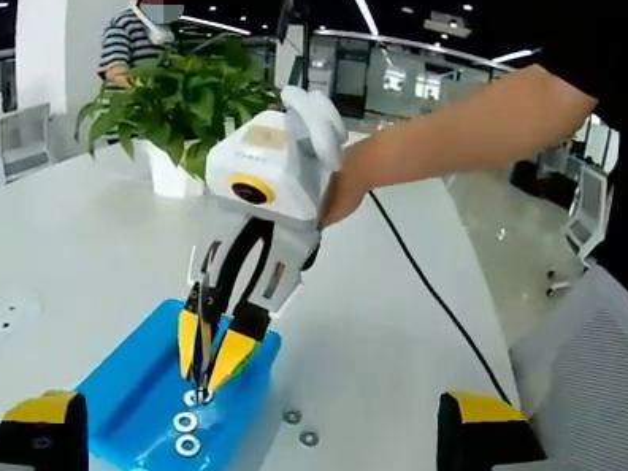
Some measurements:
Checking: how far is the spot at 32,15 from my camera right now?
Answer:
1825 millimeters.
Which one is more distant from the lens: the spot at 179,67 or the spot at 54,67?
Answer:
The spot at 54,67.
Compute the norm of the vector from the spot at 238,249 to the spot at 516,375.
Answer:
366 millimeters.
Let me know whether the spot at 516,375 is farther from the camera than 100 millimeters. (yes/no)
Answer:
Yes.
